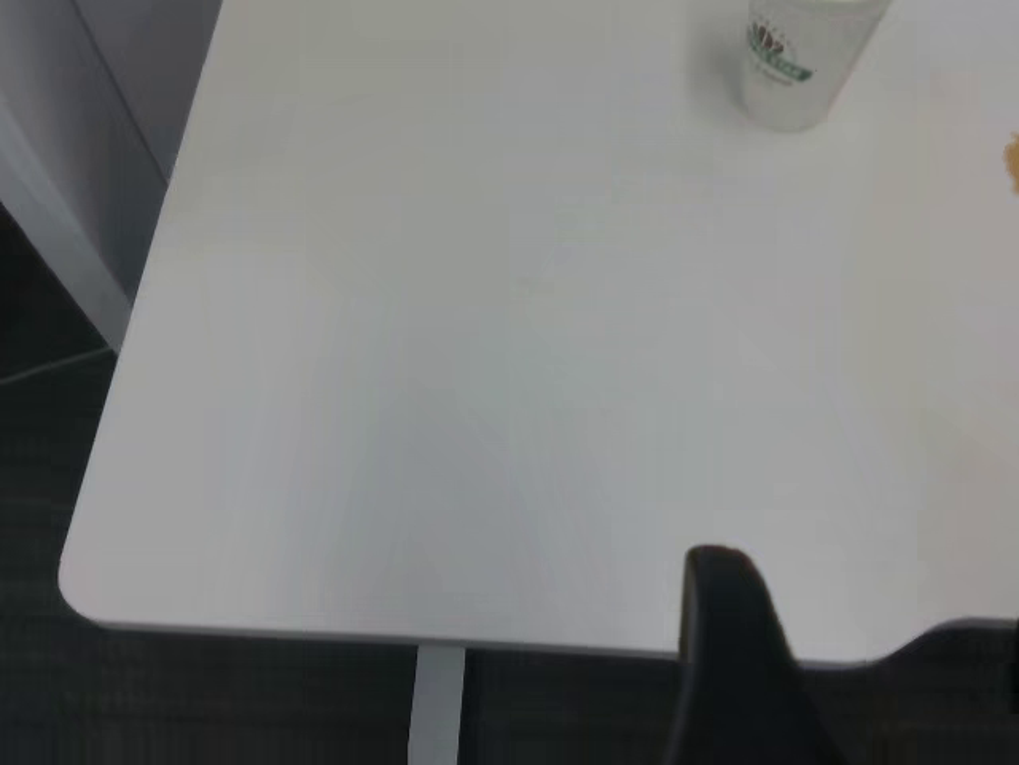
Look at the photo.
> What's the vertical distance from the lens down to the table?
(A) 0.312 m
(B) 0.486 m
B
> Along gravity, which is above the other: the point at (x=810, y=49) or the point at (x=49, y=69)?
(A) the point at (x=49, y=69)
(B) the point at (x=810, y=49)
B
